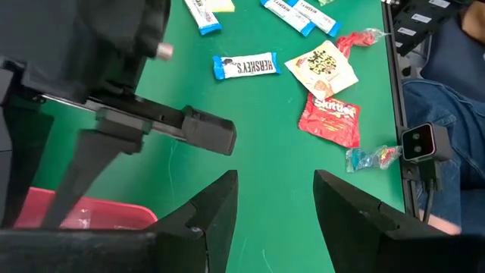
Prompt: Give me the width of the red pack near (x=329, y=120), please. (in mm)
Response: 78 mm

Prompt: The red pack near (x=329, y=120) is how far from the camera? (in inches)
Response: 12.8 in

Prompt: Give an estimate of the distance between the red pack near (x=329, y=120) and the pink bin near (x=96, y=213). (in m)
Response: 0.281 m

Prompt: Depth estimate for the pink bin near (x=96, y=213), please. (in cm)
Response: 21.0 cm

